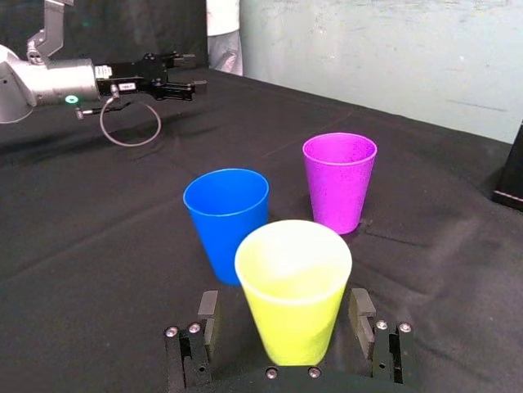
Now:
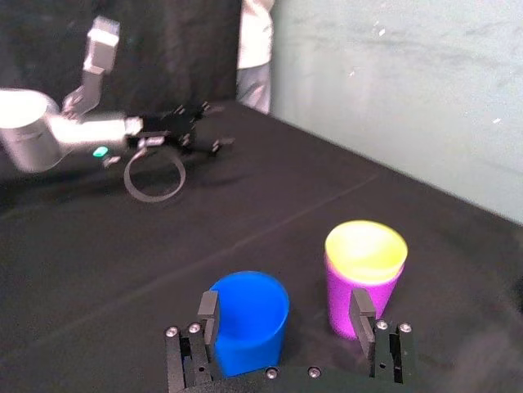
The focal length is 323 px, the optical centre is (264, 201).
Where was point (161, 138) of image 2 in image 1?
[132, 84]
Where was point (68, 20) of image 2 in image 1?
out of view
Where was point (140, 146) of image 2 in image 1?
[112, 91]
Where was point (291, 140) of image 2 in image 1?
[265, 93]
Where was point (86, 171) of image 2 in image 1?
[61, 135]
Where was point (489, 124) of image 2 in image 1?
[455, 61]
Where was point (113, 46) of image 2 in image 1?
out of view
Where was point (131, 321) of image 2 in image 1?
[117, 245]
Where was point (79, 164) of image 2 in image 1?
[53, 129]
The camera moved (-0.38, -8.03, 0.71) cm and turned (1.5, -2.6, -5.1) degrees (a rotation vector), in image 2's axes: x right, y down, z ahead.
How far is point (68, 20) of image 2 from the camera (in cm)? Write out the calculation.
Match in image 1: out of view, so can't triangulate
Depth ~ 67.1 cm
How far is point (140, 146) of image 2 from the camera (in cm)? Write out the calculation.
Match in image 1: (112, 91)
Lens distortion: small
Without the rotation = (112, 91) rotated by (-1.5, 2.6, 5.1) degrees = (140, 90)
Disparity in y = 90 - 146 = -56 px
Pixels from centre = 90 - 201 = -111 px
Depth = (focal length * move down - pixels from centre * move ahead) / disparity = (323 * (-8.03) - (-111) * 0.71) / (-56) = (-2593.69 - (-78.81)) / (-56) = -2514.88 / (-56) = 44.9 cm
